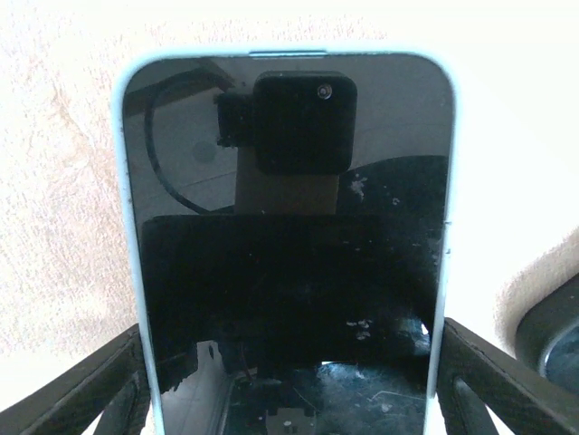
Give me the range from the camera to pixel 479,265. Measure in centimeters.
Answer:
~9.6 centimetres
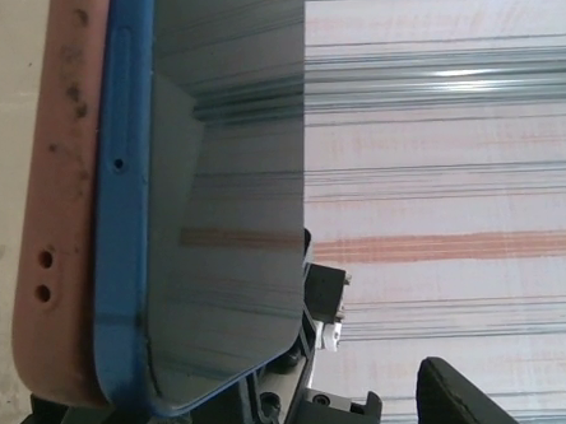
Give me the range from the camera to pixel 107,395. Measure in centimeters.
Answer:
~6.6 centimetres
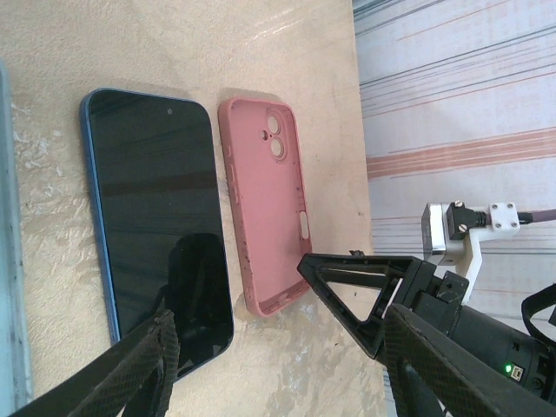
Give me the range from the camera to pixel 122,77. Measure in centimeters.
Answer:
~16.9 centimetres
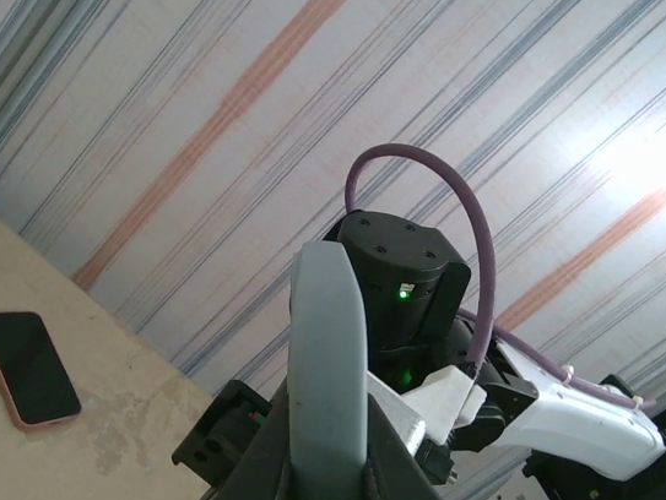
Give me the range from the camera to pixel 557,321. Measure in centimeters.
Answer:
~76.2 centimetres
